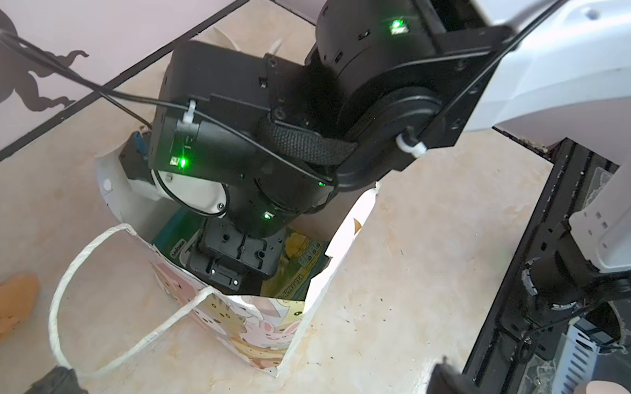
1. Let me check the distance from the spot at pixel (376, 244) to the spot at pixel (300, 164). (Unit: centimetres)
approx. 39.4 centimetres
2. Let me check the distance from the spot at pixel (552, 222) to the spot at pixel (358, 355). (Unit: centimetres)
approx. 39.8 centimetres
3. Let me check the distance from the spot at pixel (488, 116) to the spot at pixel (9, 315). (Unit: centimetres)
approx. 51.6 centimetres
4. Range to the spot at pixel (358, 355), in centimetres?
approx. 49.0 centimetres
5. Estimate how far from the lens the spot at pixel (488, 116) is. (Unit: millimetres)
approx. 196 millimetres
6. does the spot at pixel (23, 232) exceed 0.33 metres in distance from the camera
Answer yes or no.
yes
